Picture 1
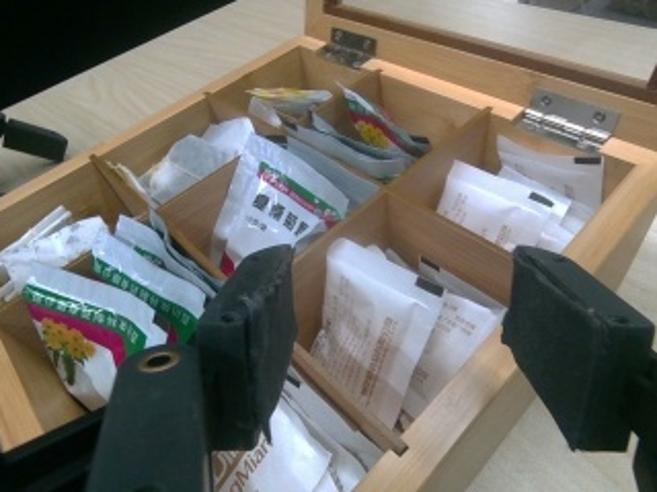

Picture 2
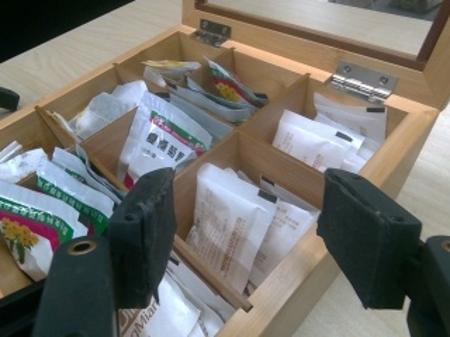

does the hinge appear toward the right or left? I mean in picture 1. right
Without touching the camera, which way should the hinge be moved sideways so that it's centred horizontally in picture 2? left
